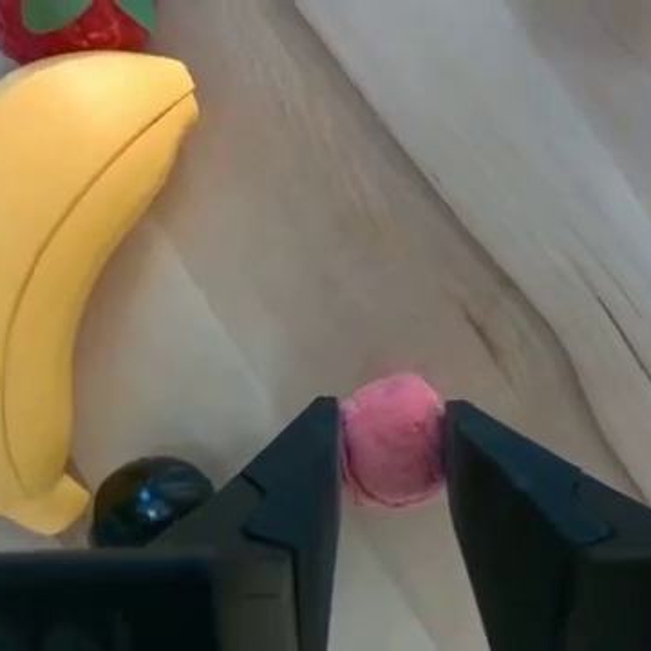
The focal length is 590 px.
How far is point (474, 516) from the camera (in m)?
0.088
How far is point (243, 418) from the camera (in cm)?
12.6
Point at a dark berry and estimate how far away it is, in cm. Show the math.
Pixel: (145, 501)
Opposite edges: (89, 537), (190, 464)
Size in the image = sqrt((190 - 89)^2 + (537 - 464)^2) = 125 px
Real size ≈ 2.3 cm
Depth = focal length * real size / size in the image = 590 * 2.3 / 125 = 10.9 cm
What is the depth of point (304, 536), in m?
0.061
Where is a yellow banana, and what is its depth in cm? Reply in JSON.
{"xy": [11, 288], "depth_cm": 10.0}
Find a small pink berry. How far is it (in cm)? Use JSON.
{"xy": [391, 440], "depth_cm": 11.0}
